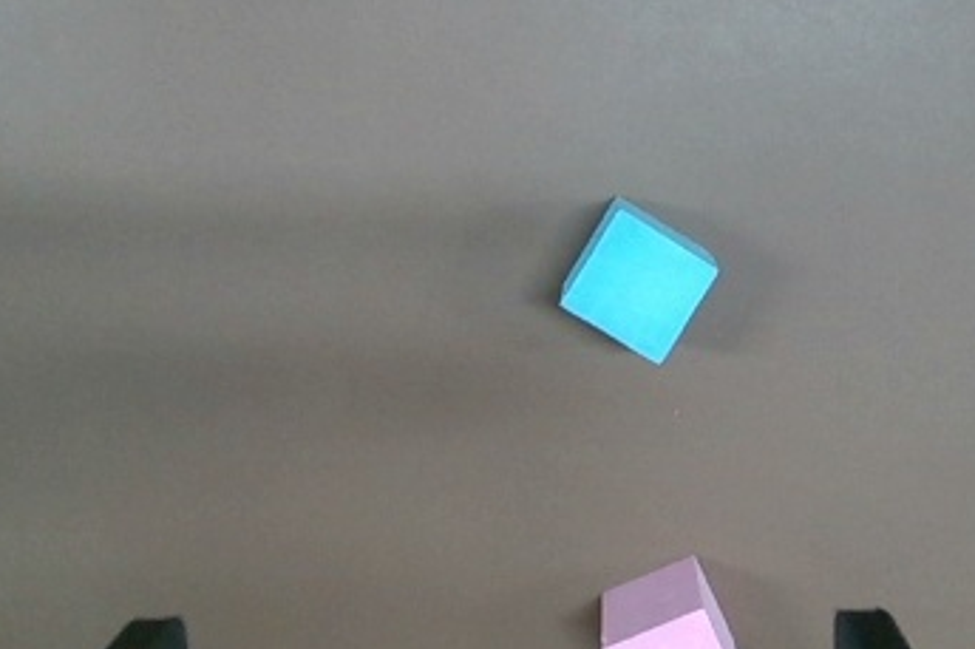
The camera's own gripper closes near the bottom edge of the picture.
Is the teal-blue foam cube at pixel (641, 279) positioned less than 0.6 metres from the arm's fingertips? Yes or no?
yes
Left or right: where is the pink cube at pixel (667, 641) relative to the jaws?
right
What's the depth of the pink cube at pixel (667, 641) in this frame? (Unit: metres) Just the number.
0.578
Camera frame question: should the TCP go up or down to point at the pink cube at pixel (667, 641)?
down
